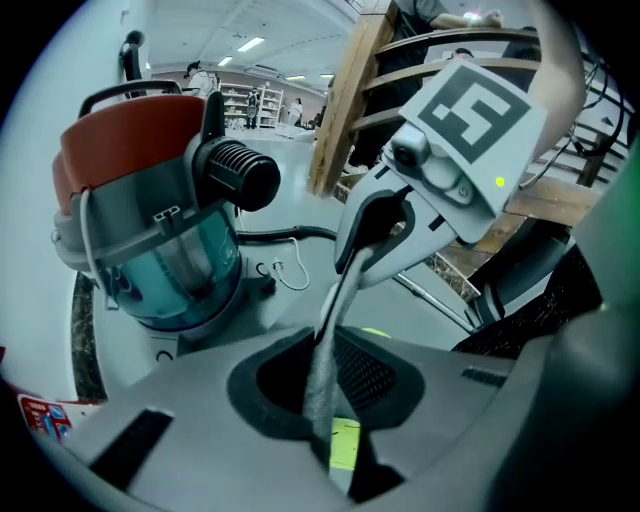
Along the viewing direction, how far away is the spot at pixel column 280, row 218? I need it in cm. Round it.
70 centimeters.
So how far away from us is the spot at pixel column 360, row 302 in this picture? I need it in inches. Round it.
20 inches.
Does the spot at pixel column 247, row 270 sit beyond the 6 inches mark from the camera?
Yes.
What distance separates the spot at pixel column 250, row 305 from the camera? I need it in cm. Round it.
39 centimeters.
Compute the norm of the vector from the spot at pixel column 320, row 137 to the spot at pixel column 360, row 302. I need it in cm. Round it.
90 centimeters.
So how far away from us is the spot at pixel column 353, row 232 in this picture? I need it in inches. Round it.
6 inches.
